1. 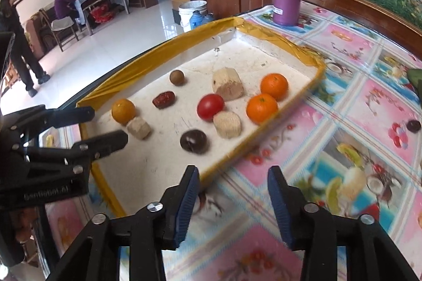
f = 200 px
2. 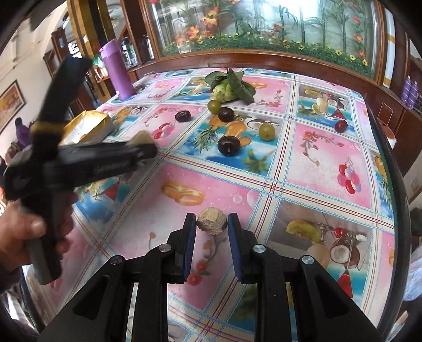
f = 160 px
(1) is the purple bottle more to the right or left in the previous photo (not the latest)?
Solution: right
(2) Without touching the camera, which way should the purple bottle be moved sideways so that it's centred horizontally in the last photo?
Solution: right
